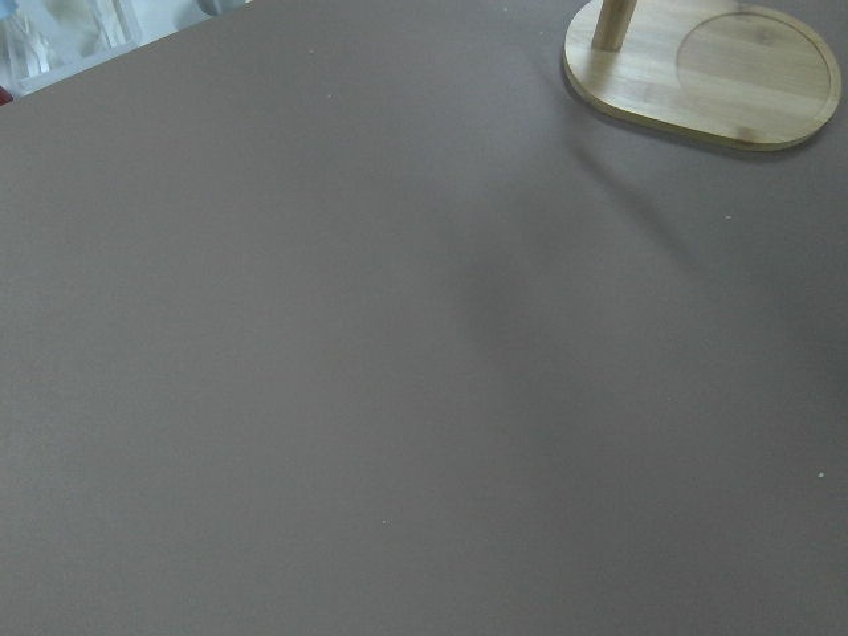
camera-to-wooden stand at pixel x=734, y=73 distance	49.0 cm
